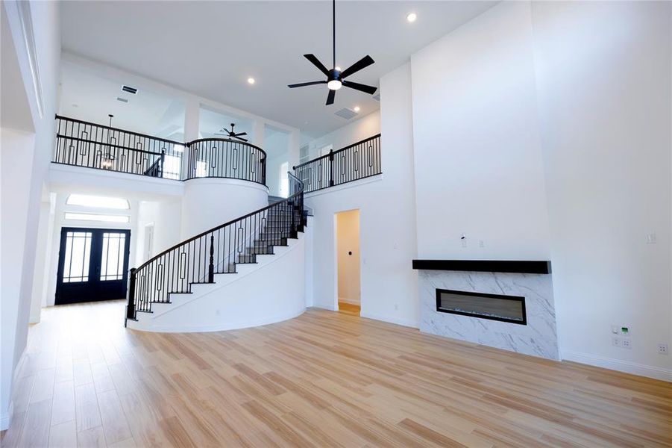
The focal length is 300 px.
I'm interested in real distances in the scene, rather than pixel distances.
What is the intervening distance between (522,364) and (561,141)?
311cm

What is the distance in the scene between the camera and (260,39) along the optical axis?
5.87m

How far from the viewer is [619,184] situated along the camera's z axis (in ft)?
12.2

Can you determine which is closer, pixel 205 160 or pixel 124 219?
pixel 205 160

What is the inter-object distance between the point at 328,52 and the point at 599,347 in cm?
672

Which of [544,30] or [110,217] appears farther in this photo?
[110,217]

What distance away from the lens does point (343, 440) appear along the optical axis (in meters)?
2.25

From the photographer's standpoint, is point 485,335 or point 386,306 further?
point 386,306

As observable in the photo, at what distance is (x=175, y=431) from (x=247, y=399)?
68 centimetres

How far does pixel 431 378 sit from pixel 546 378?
4.36 feet

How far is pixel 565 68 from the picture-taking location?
4.23 m

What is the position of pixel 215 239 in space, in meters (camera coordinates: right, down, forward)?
(-2.90, 0.37, 7.11)

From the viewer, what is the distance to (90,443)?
2246mm

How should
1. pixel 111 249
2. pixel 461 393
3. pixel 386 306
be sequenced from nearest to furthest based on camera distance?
1. pixel 461 393
2. pixel 386 306
3. pixel 111 249

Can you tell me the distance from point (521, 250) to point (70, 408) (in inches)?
223

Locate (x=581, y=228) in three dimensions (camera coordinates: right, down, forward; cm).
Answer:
(331, 7, 399)

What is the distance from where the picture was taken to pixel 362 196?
7.00 meters

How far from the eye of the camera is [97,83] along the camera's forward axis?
7.47 metres

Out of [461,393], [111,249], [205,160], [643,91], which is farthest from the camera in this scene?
[111,249]

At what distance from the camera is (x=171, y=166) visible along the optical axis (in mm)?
10914

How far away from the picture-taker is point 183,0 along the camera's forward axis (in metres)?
4.92

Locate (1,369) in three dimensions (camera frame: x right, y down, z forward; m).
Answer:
(-2.67, 1.16, 2.36)

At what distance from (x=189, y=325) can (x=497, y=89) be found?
677 cm
